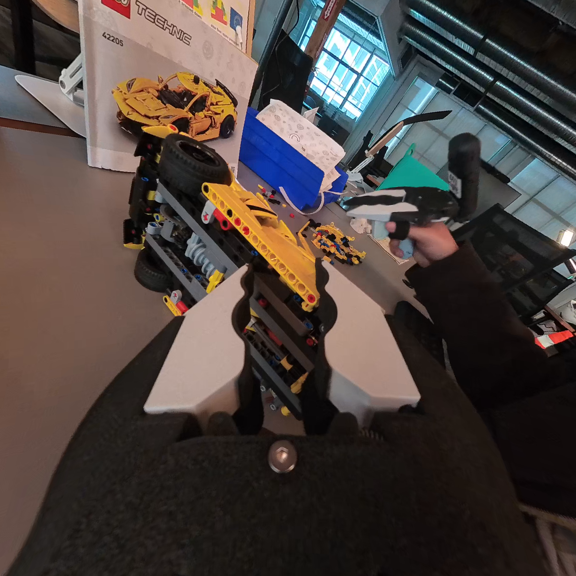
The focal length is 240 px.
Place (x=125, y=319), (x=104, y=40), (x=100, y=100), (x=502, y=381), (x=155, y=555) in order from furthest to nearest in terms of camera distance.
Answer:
(x=502, y=381)
(x=100, y=100)
(x=104, y=40)
(x=125, y=319)
(x=155, y=555)

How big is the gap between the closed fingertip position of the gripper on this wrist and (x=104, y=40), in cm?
31.0

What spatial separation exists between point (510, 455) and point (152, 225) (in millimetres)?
452

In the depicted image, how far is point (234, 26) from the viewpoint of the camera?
40.1 cm

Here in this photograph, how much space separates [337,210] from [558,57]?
5.54 metres

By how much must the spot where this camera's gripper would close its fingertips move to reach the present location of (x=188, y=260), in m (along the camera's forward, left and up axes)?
(0.050, 0.084, 0.009)

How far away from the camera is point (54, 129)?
0.31 meters

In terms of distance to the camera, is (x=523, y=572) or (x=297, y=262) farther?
(x=297, y=262)

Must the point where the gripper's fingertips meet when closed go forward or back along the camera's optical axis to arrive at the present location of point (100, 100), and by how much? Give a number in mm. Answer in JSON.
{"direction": "forward", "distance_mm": 113}

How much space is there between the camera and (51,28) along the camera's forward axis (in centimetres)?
212.1

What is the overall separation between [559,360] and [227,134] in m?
0.64

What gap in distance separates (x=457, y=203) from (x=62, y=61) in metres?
2.99

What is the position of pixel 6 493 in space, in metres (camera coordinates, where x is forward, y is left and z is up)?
(0.110, 0.128, -0.093)

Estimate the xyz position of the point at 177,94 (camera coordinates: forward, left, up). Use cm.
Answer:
(32.7, 15.0, 26.2)

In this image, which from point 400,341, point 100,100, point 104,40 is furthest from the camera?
point 100,100

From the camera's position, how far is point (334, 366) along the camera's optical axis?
0.07m

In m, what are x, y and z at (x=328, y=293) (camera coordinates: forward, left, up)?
(0.101, -0.017, -0.002)

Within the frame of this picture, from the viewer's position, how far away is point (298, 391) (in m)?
0.16

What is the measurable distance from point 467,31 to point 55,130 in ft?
20.02

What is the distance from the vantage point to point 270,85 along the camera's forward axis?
3.958 feet

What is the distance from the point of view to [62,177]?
260 mm

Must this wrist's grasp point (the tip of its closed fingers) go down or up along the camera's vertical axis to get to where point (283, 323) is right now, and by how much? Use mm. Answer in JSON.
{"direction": "down", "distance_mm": 37}

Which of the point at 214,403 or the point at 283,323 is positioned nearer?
the point at 214,403

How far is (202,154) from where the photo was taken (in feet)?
0.59

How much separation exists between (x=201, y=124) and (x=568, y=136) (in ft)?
21.54

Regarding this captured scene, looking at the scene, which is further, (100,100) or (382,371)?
(100,100)

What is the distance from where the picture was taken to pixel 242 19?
0.41 m
